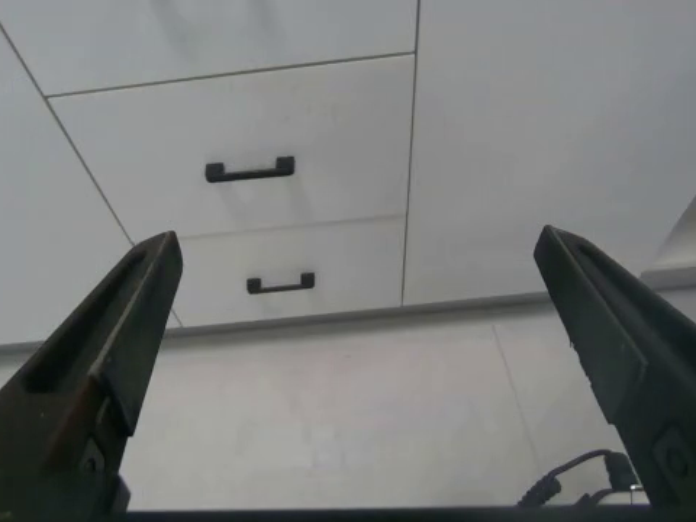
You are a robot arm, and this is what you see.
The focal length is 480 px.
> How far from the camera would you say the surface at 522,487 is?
73.3cm
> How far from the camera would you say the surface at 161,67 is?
46.6cm
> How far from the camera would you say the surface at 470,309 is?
92.6cm
